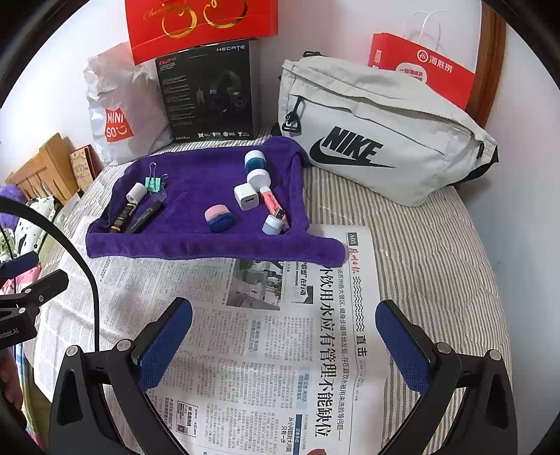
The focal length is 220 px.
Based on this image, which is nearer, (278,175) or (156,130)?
(278,175)

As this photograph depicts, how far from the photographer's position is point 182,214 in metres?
0.302

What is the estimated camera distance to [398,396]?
0.514 feet

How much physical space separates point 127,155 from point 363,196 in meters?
0.539

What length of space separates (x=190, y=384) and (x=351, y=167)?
0.370m

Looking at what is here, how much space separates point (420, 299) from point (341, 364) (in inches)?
5.28

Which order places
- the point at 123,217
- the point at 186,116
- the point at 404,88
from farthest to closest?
the point at 186,116
the point at 123,217
the point at 404,88

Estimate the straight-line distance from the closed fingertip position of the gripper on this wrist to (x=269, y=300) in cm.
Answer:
10.9

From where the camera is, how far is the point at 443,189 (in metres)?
0.367

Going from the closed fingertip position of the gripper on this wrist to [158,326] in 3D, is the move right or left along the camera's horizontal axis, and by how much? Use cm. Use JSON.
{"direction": "left", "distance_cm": 5.5}

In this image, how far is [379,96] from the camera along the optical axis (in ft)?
0.841

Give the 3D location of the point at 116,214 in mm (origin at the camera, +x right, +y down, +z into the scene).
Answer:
(-291, -41, 286)

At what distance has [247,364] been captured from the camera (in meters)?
0.182

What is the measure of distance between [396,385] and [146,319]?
29.1 centimetres

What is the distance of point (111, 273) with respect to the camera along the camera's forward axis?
0.241 m

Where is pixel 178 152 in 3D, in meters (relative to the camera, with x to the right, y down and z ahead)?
(-0.208, -0.166, 0.359)

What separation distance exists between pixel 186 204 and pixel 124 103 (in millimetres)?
278

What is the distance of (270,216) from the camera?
0.263 m

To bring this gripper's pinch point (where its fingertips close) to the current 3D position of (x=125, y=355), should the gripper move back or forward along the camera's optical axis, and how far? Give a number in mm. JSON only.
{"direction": "back", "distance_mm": 74}

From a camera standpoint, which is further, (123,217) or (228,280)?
(123,217)

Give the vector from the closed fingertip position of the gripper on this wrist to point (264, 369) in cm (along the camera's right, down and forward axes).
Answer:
(-2.0, 9.0, 5.0)

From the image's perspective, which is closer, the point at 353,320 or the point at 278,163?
the point at 353,320

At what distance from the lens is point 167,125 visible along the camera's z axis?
42.0cm

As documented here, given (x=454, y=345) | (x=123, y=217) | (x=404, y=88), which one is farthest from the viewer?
(x=123, y=217)

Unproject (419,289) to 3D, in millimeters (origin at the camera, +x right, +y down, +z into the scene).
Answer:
(175, 67, 236)

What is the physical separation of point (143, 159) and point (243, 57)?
28.4 cm

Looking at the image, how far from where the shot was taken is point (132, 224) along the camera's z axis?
0.276 m
